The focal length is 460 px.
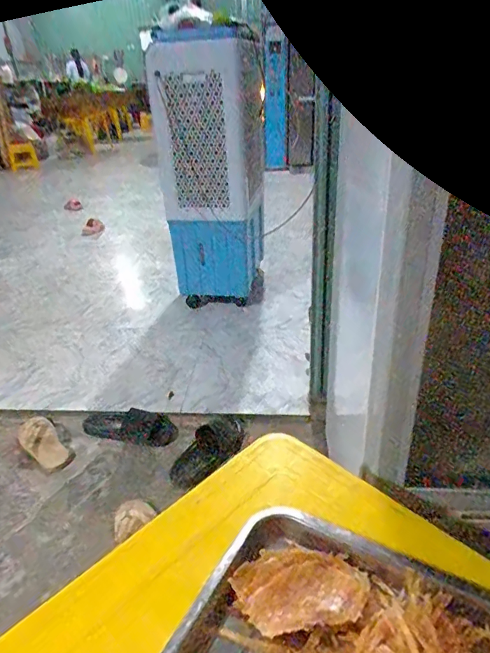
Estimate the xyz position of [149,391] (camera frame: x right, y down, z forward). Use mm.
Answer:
(-312, 214, 1503)

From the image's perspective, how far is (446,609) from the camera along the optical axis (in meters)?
0.37

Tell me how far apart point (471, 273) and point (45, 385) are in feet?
4.71

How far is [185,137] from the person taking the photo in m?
1.52

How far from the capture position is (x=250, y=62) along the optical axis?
1.46 meters

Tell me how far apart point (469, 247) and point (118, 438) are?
3.652 feet

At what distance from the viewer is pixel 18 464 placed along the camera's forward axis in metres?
1.30

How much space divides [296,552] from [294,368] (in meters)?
1.13

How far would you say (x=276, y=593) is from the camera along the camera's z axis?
0.39 metres

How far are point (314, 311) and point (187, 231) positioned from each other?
2.433 feet

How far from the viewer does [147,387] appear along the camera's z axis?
1518mm

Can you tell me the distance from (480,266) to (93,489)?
1.07 m

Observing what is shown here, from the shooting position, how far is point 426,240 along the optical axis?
457 mm

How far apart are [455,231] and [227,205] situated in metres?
1.28

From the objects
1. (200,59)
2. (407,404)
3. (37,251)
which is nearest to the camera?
(407,404)

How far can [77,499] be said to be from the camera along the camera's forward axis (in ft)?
3.86

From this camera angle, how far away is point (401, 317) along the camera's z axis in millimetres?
509

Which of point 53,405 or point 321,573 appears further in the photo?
point 53,405

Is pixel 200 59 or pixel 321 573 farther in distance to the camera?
pixel 200 59

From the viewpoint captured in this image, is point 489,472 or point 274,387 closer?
point 489,472

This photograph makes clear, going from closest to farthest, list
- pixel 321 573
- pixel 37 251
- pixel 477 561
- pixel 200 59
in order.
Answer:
pixel 321 573
pixel 477 561
pixel 200 59
pixel 37 251

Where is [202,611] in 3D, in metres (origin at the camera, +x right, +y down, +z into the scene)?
(-0.036, 0.241, 0.388)

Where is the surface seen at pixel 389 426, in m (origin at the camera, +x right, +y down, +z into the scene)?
(0.186, 0.129, 0.590)
